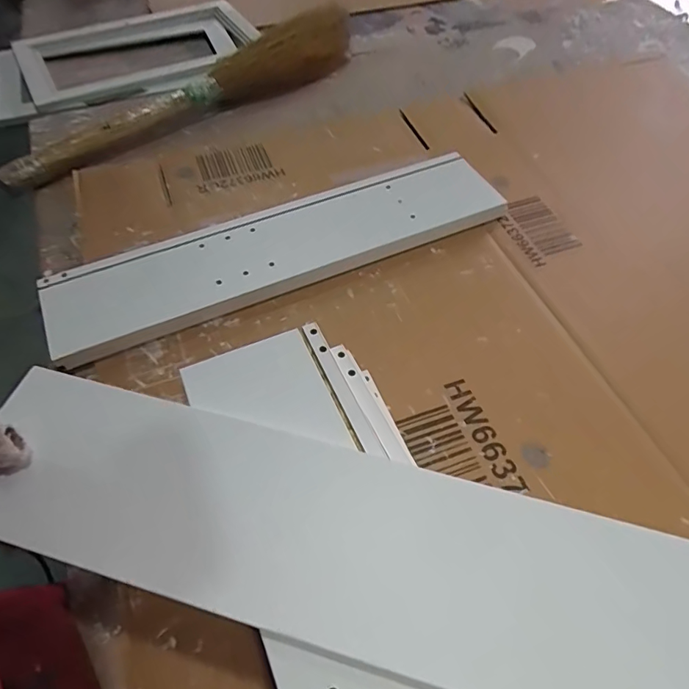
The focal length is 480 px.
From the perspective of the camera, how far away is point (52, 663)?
326mm

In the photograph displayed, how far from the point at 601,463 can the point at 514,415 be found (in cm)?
8.6

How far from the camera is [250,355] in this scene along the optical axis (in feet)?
1.301

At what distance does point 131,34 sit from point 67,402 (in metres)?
0.772

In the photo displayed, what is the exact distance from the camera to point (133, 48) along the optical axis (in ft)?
2.739

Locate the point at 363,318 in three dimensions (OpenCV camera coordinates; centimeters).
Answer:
(2.1, -2.9, 54.6)

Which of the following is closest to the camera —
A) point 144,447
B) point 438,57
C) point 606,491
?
point 144,447

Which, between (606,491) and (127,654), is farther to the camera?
(606,491)

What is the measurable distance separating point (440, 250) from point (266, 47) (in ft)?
1.476

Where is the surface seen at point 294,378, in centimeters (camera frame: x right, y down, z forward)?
(-3.9, 2.7, 37.5)

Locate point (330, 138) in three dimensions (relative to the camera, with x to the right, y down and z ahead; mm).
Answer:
(-20, -305, 724)

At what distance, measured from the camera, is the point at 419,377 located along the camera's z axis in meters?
0.505

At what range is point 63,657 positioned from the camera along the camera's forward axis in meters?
0.333

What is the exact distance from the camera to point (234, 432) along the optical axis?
341 millimetres

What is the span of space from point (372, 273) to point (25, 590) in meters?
0.450

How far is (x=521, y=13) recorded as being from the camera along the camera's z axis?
996mm

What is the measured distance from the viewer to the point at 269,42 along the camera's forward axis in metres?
0.752

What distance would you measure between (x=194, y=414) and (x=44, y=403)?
0.367 feet

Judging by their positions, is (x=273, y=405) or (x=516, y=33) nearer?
(x=273, y=405)

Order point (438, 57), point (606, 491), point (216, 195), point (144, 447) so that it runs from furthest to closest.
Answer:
point (438, 57) → point (216, 195) → point (606, 491) → point (144, 447)

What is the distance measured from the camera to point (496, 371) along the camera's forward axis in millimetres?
508

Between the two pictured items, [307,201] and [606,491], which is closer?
[606,491]

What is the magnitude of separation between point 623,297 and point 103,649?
61.0 centimetres
